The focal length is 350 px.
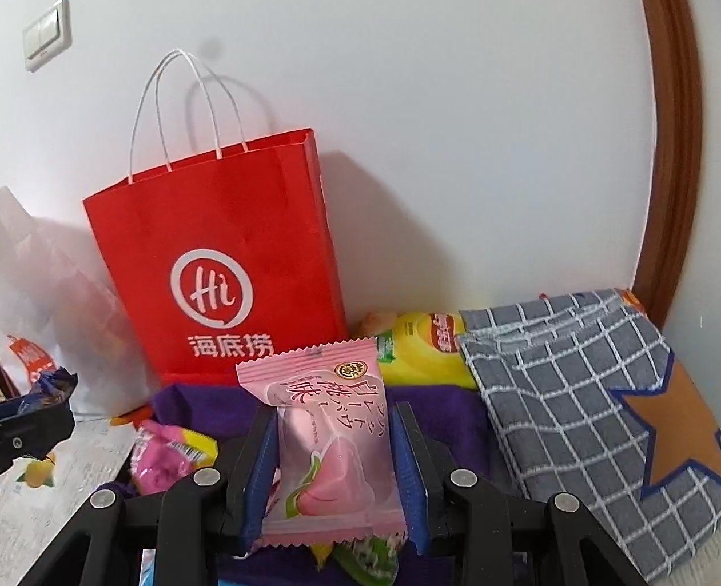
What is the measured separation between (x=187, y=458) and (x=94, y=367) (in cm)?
18.5

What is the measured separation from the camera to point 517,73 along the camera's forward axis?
0.307 meters

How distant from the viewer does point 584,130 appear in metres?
0.335

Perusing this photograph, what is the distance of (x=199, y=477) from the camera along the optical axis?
69 mm

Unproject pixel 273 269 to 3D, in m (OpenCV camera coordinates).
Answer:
(-0.073, -0.020, 0.291)

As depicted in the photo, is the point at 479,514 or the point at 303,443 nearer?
the point at 479,514

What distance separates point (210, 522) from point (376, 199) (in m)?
0.360

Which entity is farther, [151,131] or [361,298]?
[361,298]

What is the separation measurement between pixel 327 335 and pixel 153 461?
7.84 inches

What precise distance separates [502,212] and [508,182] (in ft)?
0.124

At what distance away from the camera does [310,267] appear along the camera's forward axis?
0.288m

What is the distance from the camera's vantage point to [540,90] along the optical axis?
0.315m

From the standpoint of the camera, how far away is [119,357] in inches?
13.58

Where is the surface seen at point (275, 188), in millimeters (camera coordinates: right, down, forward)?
(-62, -80, 252)

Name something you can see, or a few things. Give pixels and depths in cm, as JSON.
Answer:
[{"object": "grey checked cloth", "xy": [586, 390], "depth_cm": 30.6}, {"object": "pink peach snack packet", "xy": [334, 447], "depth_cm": 9.5}, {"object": "red paper bag", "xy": [226, 264], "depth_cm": 29.0}, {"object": "purple cloth", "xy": [449, 418], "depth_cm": 31.2}]

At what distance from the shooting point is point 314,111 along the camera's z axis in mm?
330

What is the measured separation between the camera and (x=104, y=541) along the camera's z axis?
0.042m

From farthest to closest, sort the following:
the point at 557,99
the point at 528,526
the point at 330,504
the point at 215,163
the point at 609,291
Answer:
the point at 609,291, the point at 557,99, the point at 215,163, the point at 330,504, the point at 528,526
